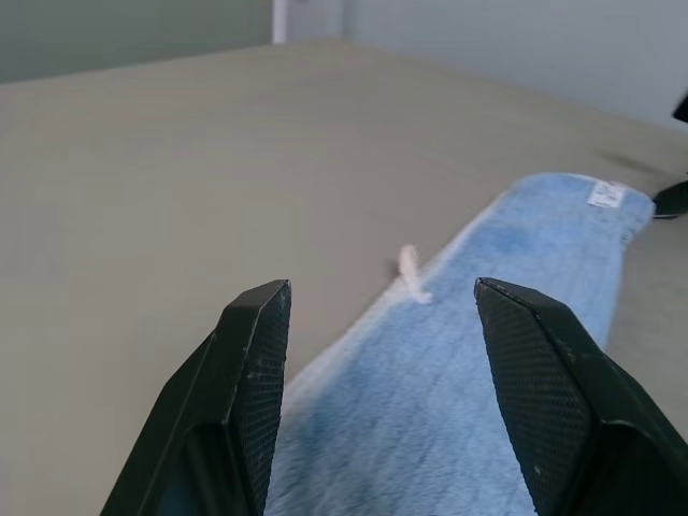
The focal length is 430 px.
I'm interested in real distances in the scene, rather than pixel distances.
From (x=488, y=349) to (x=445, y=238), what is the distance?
223 millimetres

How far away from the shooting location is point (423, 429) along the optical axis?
0.18 meters

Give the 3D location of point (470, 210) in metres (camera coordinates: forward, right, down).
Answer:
(0.355, 0.105, -0.041)

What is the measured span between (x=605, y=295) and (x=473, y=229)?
0.10 m

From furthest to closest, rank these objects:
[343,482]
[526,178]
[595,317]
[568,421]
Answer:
[526,178] > [595,317] > [343,482] > [568,421]

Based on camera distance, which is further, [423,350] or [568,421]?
[423,350]

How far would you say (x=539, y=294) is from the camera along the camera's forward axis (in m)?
0.09

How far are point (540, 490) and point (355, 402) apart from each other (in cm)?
11.8

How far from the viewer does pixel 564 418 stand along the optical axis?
6.5 cm

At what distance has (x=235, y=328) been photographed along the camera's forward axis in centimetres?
7.4

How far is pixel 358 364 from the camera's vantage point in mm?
201

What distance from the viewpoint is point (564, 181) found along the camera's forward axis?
1.256 ft

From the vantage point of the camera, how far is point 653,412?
60mm

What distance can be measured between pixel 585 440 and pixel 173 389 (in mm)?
62

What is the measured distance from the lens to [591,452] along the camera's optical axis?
6.0 centimetres

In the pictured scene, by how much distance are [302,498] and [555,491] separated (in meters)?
0.11

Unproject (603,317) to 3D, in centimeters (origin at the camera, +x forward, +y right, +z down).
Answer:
(25.1, 15.5, 3.5)

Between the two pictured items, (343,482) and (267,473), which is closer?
(267,473)

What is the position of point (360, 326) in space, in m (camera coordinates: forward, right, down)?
(0.227, 0.009, 0.036)

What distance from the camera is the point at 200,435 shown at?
0.194 feet

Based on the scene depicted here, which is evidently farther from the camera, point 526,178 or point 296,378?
point 526,178

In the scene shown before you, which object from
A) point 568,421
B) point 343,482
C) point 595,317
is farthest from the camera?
point 595,317

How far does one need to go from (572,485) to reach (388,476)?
109 millimetres
